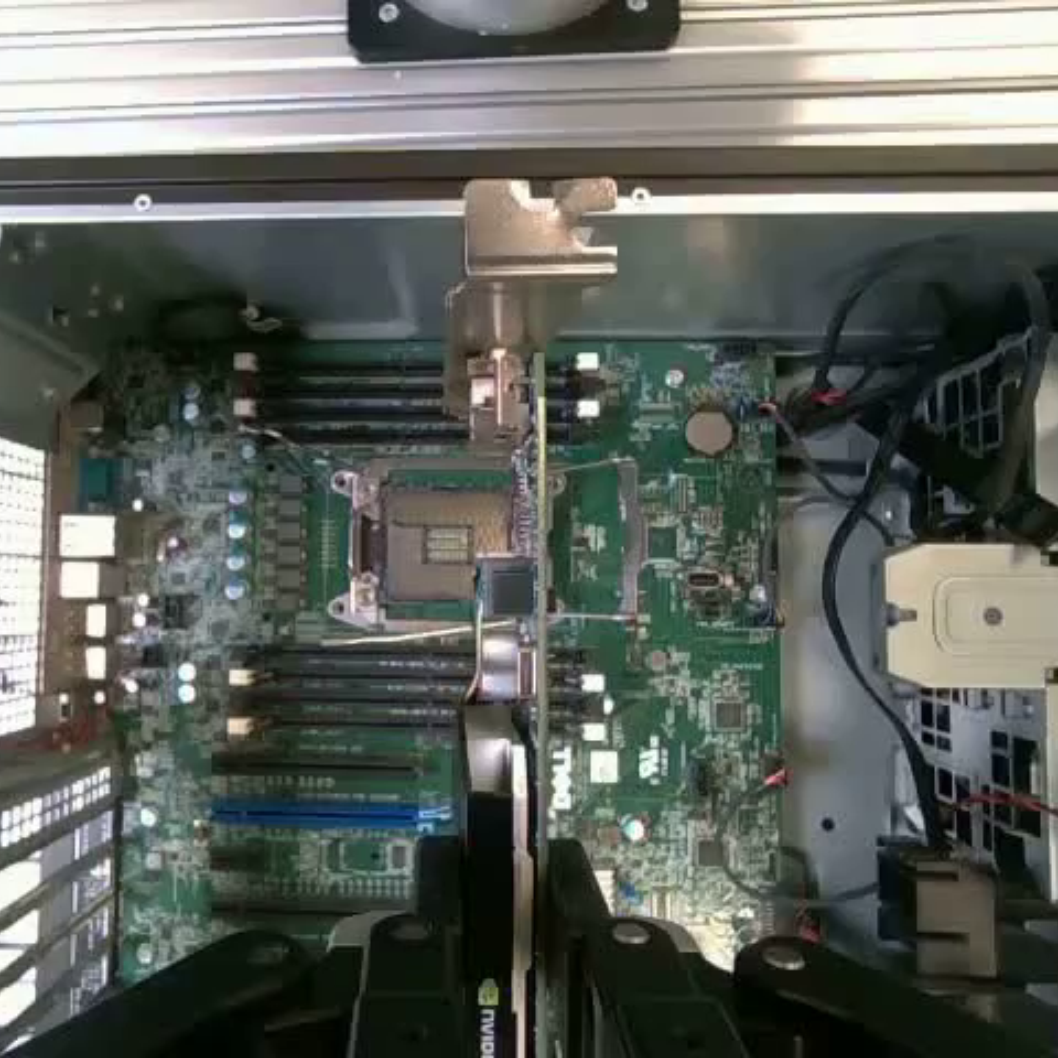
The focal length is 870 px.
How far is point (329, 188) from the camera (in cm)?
23.3
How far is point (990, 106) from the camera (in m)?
0.39
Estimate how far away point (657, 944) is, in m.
0.10
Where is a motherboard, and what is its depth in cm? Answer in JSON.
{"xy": [316, 519], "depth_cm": 38.1}
